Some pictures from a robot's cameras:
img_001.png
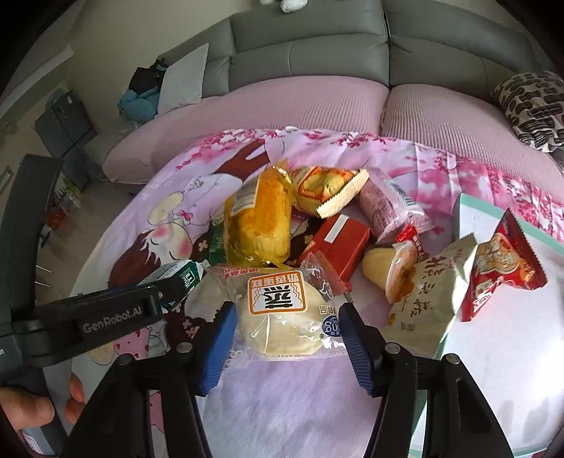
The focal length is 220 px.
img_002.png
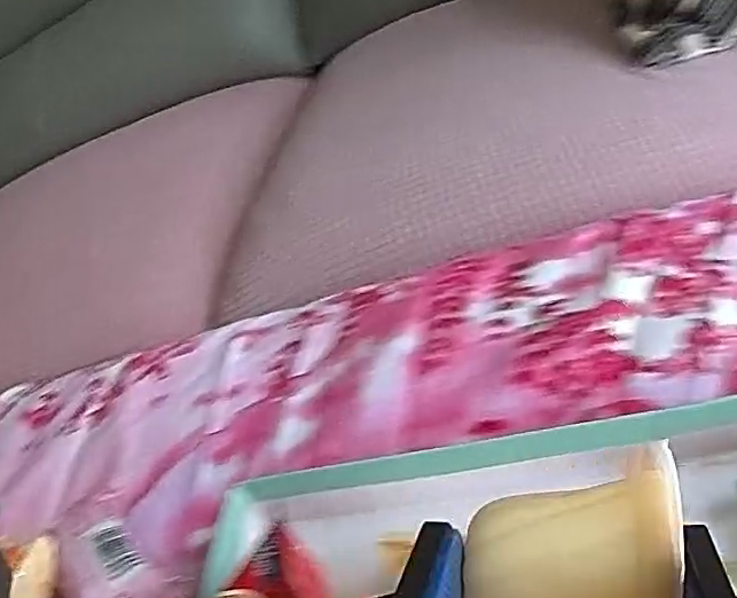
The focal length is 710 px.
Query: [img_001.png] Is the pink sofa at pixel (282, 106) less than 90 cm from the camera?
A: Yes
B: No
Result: A
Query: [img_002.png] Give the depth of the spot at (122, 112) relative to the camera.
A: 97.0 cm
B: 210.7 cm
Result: A
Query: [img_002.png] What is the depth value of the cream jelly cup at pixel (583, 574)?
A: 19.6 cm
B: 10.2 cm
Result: B
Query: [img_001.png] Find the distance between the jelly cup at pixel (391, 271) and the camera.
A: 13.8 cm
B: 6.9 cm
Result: A
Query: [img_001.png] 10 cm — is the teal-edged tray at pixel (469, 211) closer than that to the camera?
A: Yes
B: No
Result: B
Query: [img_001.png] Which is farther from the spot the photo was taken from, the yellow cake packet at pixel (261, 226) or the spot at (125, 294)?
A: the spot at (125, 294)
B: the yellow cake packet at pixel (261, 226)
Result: B
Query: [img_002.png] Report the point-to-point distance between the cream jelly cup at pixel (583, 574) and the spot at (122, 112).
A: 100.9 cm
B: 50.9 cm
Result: A
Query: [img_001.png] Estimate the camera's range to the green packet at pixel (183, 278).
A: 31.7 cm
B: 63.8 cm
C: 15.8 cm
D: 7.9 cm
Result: C
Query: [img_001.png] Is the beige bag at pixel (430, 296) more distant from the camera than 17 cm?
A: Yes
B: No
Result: B
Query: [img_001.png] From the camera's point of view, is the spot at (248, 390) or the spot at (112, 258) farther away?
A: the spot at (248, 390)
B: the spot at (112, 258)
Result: B
